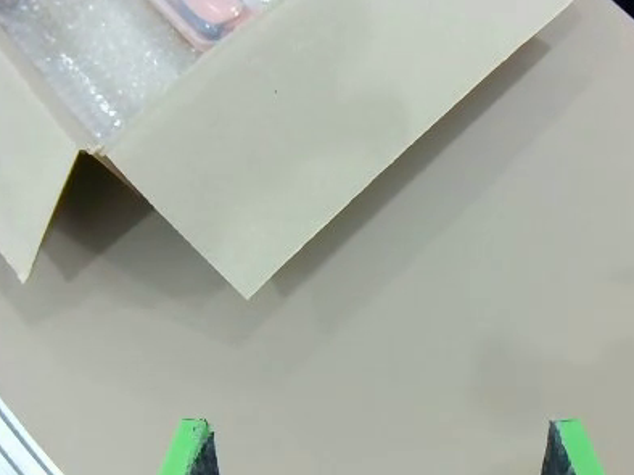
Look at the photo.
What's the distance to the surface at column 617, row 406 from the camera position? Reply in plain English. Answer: The camera sees the surface at column 617, row 406 at a depth of 38.0 centimetres.
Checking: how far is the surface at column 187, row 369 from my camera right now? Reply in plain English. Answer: Relative to the camera, the surface at column 187, row 369 sits at a depth of 40.3 centimetres.
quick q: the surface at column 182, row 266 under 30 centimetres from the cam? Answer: No
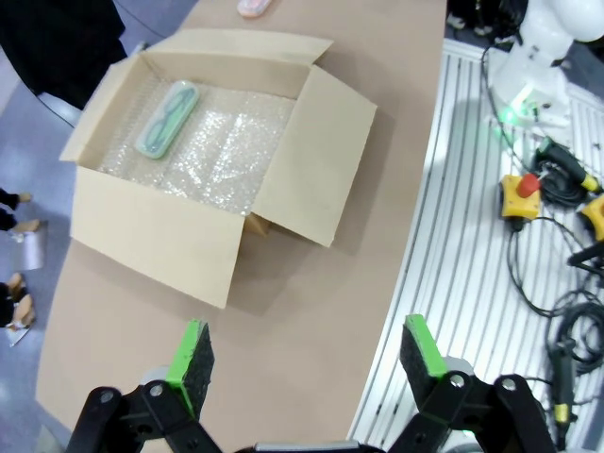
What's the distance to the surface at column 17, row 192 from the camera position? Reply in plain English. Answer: The camera sees the surface at column 17, row 192 at a depth of 185.0 centimetres.
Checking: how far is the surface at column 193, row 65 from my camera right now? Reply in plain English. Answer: Relative to the camera, the surface at column 193, row 65 sits at a depth of 55.9 centimetres.
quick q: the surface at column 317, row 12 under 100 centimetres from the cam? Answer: Yes
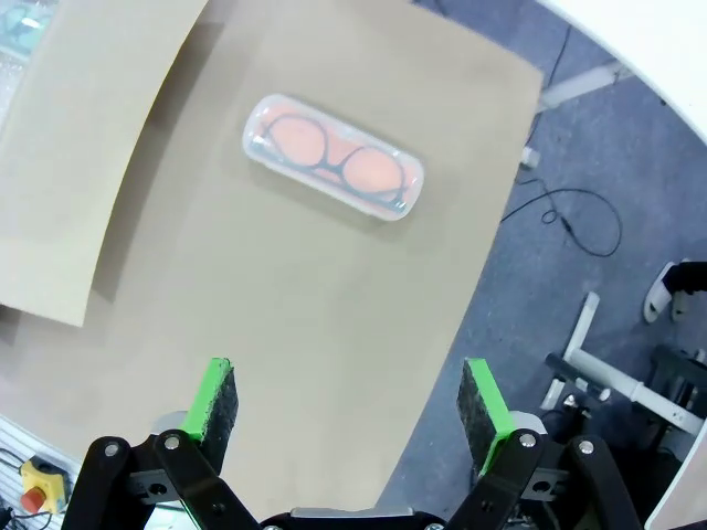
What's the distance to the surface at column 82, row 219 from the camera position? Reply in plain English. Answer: The camera sees the surface at column 82, row 219 at a depth of 28.2 centimetres.
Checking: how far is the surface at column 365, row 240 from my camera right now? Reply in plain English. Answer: Relative to the camera, the surface at column 365, row 240 sits at a depth of 37.0 centimetres.
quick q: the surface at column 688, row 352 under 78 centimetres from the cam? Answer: No
